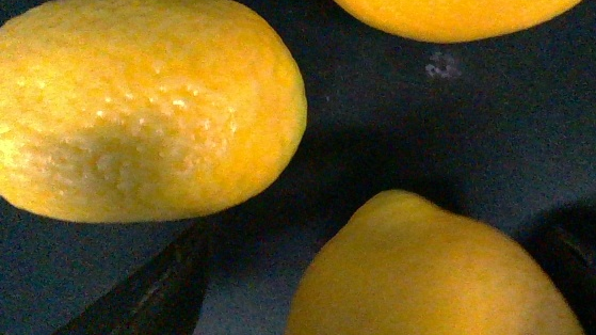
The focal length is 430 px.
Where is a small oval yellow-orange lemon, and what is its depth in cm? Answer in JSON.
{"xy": [427, 310], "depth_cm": 6.7}
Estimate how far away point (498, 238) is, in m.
0.080
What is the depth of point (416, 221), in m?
0.083
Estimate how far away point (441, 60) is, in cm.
12.7
